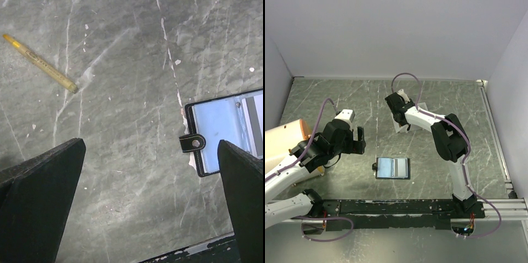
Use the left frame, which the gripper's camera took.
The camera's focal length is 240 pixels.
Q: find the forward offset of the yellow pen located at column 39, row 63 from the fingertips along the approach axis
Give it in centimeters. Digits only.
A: 16
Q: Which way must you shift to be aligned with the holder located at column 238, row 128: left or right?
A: right
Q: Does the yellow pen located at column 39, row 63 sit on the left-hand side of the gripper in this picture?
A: Yes.
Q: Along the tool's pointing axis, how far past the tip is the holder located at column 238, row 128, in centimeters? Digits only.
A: 13
